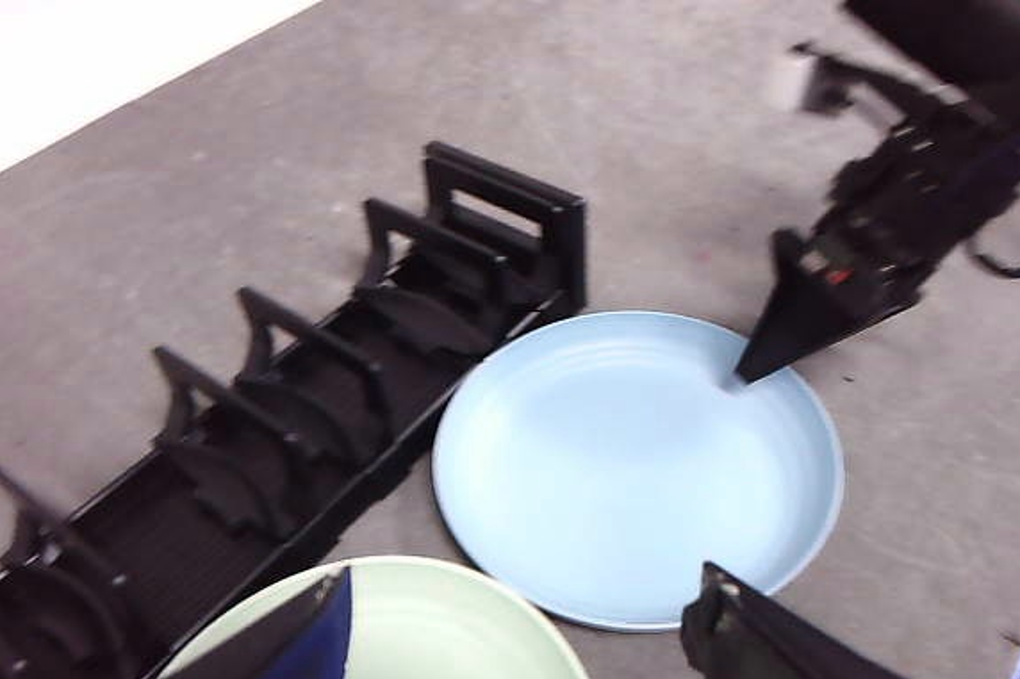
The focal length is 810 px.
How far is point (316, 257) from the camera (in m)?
0.559
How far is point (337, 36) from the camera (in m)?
0.759
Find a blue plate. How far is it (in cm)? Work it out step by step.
Location: (605, 462)
Edges: (434, 471), (842, 471)
Size in pixels = 842 - 434 = 408 px
Real size ≈ 20.4 cm
Depth = focal length × real size / size in pixels = 810 × 20.4 / 408 = 40.5 cm
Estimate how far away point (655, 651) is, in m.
0.367
